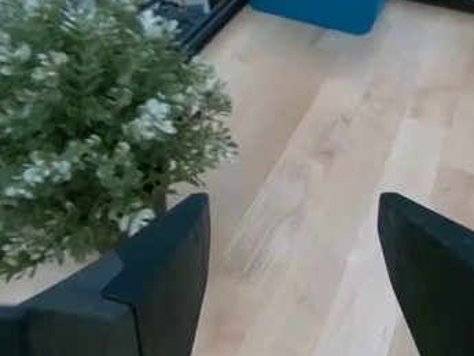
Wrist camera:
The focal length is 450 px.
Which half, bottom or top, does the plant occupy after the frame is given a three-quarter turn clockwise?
Bottom
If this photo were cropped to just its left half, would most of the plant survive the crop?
Yes
